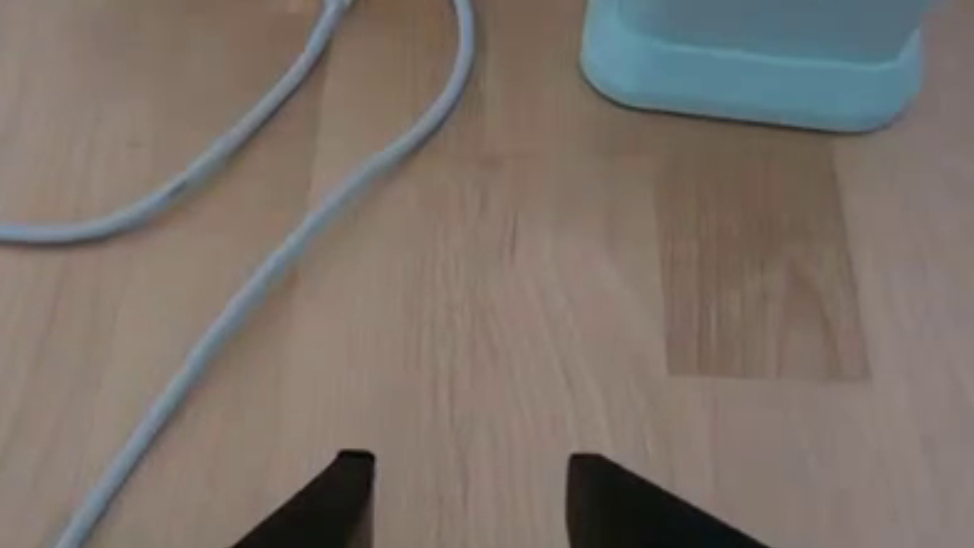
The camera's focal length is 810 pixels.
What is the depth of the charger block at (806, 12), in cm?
18.6
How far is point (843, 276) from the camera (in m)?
0.185
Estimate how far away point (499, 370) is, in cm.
18.3
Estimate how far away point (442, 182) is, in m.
0.205
